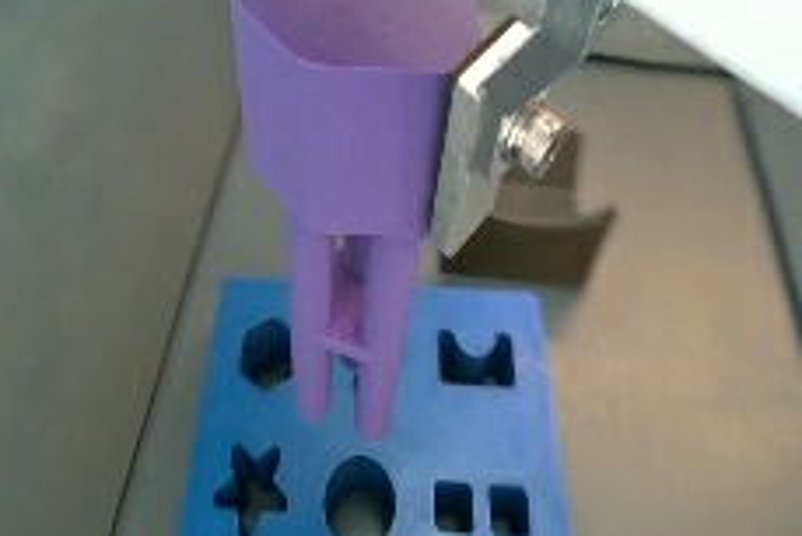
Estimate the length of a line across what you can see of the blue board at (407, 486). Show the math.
Physical size ≈ 22.4 cm
Edge pixels: (190, 486), (562, 486)
Size in pixels = 562 − 190 = 372 px
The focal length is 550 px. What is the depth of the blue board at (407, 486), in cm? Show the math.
Distance = focal length × physical size / size in pixels = 550 × 22.4 / 372 = 33.1 cm
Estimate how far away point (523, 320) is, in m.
0.38
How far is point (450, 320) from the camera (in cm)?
38.2
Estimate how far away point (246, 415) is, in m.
0.35
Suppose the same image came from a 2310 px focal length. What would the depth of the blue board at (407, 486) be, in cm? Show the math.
Distance = focal length × physical size / size in pixels = 2310 × 22.4 / 372 = 139.1 cm
